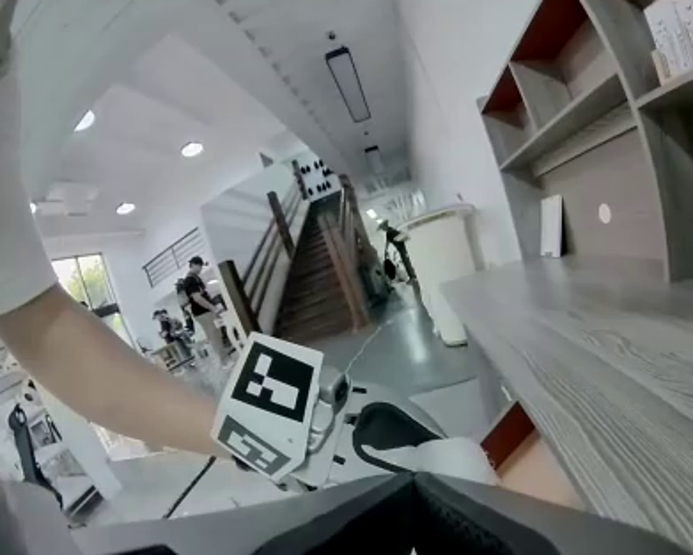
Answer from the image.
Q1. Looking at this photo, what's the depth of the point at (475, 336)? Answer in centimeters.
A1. approx. 35 centimeters

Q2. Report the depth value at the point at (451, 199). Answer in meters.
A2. approx. 2.41 meters

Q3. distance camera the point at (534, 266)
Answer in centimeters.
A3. approx. 68 centimeters

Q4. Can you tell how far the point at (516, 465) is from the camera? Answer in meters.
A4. approx. 0.25 meters

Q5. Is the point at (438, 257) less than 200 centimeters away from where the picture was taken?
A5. yes

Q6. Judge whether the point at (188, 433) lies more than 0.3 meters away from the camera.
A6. no

